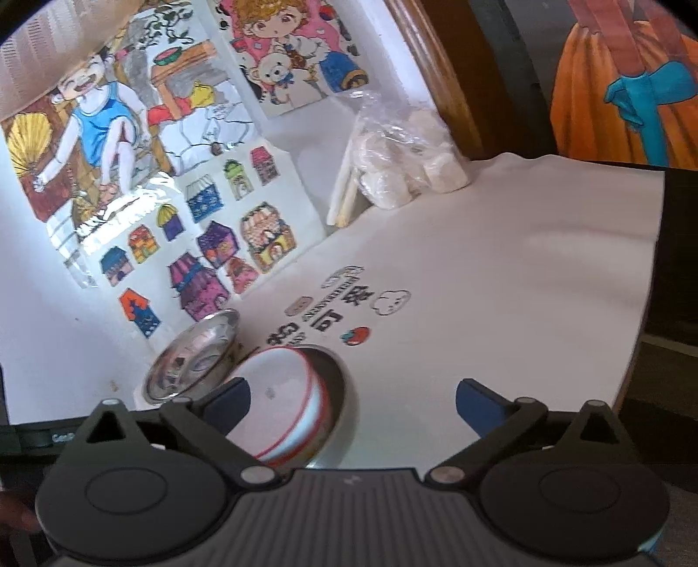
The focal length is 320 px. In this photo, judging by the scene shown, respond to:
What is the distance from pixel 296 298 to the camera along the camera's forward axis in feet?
1.432

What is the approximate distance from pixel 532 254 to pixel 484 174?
11.68 inches

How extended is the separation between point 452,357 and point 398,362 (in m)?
0.046

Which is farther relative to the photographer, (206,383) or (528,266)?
(206,383)

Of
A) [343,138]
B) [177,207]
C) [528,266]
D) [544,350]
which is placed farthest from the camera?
[343,138]

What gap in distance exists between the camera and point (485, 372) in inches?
8.51

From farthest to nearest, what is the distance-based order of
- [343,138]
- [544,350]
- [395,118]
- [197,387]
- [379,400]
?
[343,138], [395,118], [197,387], [379,400], [544,350]

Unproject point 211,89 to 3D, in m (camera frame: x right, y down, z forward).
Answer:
(-0.227, -0.342, 0.398)

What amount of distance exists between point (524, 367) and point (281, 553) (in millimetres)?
212

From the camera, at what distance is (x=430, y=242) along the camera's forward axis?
41.0cm

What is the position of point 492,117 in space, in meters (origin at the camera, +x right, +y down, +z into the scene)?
(0.316, -0.422, 0.597)

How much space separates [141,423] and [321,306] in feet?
1.061

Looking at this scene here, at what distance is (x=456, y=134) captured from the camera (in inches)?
23.79

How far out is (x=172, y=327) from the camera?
453 mm

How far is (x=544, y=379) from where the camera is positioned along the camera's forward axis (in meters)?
0.187

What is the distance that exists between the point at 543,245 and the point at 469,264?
0.281 ft

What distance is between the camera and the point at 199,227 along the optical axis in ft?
1.464

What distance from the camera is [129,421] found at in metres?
0.064

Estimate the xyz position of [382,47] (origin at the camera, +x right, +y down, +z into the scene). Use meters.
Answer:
(0.067, -0.571, 0.554)

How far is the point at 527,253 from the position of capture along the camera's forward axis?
0.300m

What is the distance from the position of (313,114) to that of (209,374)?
0.468 meters

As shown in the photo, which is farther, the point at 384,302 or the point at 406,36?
the point at 406,36
